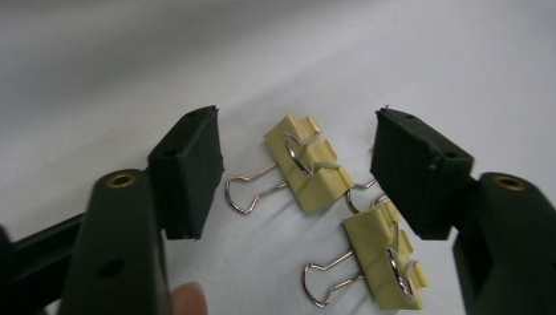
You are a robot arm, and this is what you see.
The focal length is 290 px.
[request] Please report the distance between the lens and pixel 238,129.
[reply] 13.9cm
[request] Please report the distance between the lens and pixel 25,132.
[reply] 11.4cm
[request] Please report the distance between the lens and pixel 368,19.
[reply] 18.9cm
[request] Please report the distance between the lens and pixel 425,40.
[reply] 19.7cm
